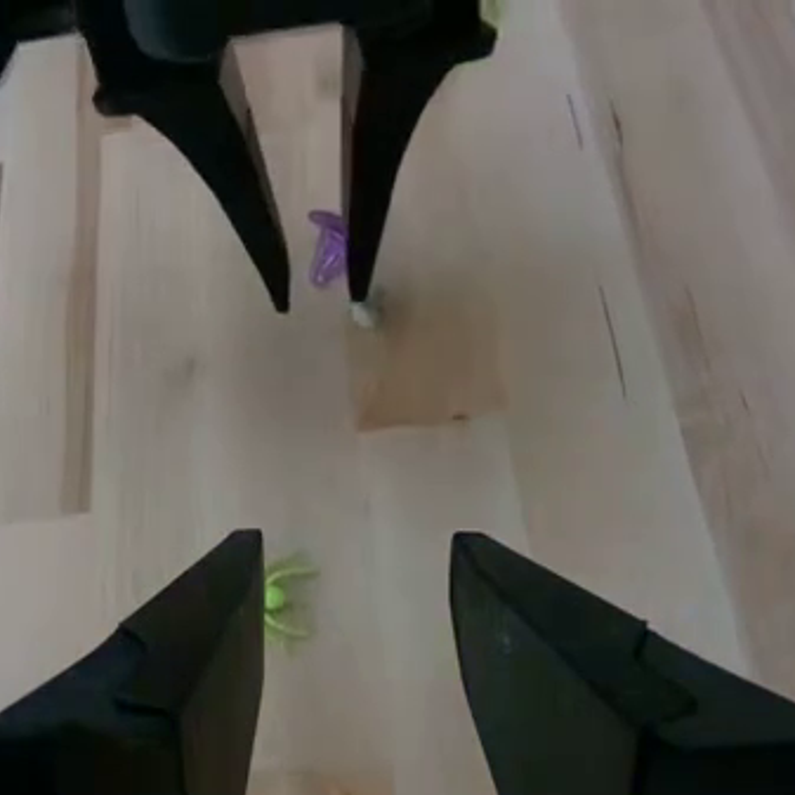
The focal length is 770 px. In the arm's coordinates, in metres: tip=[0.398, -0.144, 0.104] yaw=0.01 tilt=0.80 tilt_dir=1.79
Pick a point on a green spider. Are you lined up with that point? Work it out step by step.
Green spider: at (284, 600)
Where the gripper would land, going straight down: (413, 664)
Gap right in the image ≈ -0.035 m
Gap up in the image ≈ 0.018 m
Image right, in the arm's axes = (cos(yaw), sin(yaw)) = (cos(0.01), sin(0.01)) = (1.000, 0.010)
Image up, in the arm's axes = (-sin(yaw), cos(yaw)) = (-0.010, 1.000)
Move = gap right * image right + gap up * image up = -0.035 * (1.000, 0.010) + 0.018 * (-0.010, 1.000) = (-0.035, 0.018) m
New position = tip + move = (0.398, -0.144) + (-0.035, 0.018) = (0.363, -0.126) m
Length of the move = sqrt((-0.035)^2 + 0.018^2) = 0.039 m
Lined up (within 0.02 m)? 0.039 >= 0.02, so no
